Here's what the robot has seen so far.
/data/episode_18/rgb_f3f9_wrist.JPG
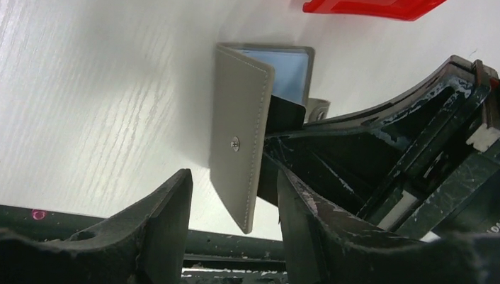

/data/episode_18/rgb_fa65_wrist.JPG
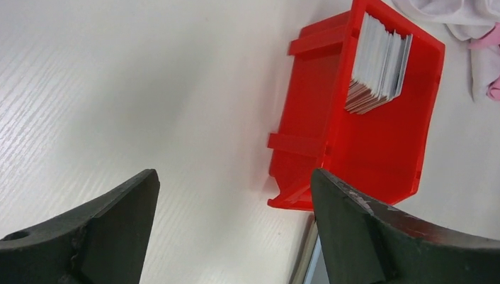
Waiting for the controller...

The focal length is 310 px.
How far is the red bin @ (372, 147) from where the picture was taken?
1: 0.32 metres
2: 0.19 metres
1
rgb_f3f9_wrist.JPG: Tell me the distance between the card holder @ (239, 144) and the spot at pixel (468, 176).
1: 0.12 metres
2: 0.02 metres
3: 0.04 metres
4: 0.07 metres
1
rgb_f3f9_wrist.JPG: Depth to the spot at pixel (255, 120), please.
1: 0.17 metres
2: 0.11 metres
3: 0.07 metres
1
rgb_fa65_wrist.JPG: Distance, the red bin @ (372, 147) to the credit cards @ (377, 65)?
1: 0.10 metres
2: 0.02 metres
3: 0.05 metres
1
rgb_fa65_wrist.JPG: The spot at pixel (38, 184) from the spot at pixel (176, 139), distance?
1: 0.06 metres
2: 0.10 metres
2
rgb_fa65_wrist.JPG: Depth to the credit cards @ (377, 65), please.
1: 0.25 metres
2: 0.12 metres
1
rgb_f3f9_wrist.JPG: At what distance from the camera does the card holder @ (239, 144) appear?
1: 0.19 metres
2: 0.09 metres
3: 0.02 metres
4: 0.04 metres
1
